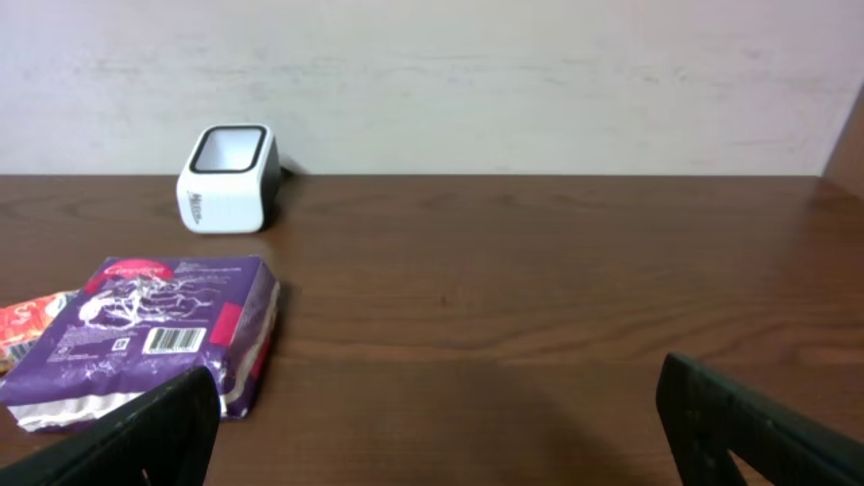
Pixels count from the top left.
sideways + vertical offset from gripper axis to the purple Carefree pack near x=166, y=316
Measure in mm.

left by 164 mm; down by 85 mm

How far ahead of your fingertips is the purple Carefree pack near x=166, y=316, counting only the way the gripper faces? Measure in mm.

around 155 mm

